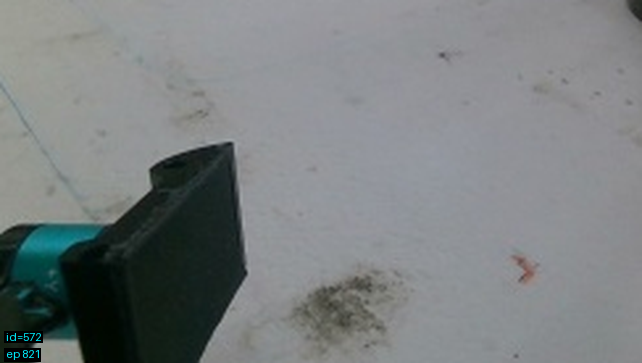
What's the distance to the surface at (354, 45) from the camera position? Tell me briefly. Approximately 283 millimeters.
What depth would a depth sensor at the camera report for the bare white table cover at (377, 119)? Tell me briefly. 230 millimeters.
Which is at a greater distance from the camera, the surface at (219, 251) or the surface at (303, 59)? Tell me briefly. The surface at (303, 59).
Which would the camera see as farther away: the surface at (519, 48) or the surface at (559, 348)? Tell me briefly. The surface at (519, 48) sits farther back.
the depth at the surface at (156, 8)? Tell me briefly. The surface at (156, 8) sits about 321 millimeters away.
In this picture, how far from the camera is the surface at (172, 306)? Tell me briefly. Estimated at 82 millimeters.
